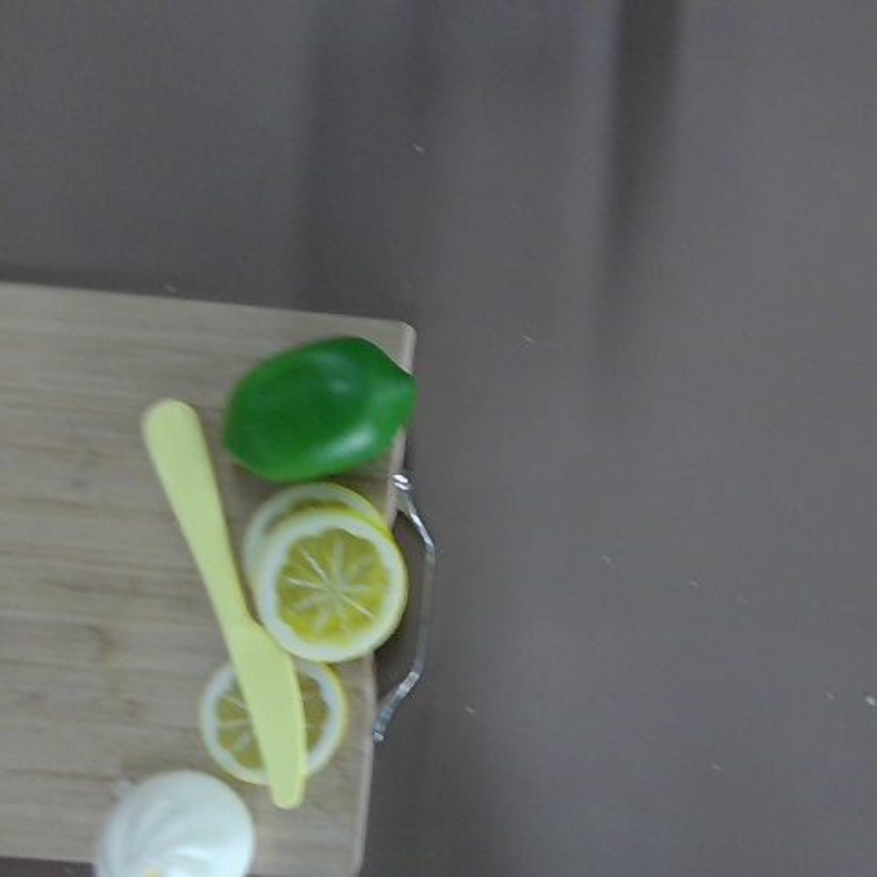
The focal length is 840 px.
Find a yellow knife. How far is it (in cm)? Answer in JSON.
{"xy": [172, 430], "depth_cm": 33.1}
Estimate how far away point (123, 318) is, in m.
0.335
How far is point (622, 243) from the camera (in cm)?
35.7
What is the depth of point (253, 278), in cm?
35.1
